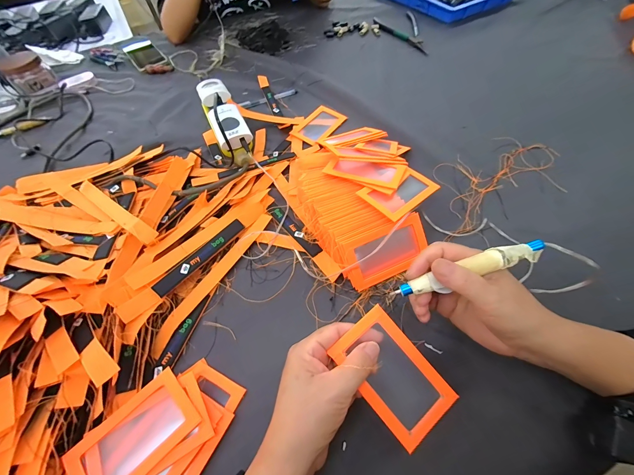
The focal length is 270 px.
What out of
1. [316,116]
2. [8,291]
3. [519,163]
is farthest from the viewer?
[316,116]

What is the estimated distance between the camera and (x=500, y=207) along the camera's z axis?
1.272ft

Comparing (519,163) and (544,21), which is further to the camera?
(544,21)

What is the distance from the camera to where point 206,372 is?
11.49 inches

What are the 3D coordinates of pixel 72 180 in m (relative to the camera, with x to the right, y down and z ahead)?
(-0.387, -0.091, 0.431)

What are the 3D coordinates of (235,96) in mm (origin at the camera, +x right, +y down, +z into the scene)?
(-183, -316, 611)

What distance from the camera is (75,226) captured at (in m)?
0.393

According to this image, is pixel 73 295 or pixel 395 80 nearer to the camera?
pixel 73 295

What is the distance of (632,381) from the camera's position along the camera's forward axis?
0.214 meters

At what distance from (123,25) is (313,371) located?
1.311m

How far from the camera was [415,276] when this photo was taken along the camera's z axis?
0.799 ft

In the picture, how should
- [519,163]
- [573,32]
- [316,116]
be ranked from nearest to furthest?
[519,163], [316,116], [573,32]

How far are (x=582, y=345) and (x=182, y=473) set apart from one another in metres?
0.358

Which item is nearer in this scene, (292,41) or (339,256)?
(339,256)

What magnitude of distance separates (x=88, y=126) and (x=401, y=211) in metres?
0.666

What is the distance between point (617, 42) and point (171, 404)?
3.495 feet

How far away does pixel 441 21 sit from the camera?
0.738 m

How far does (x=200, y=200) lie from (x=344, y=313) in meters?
0.272

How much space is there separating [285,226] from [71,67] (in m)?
0.805

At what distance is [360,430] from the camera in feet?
0.841

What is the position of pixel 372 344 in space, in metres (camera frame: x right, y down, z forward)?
(0.050, 0.095, 0.242)

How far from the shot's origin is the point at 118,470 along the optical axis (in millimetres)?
238

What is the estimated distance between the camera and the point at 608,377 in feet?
0.720
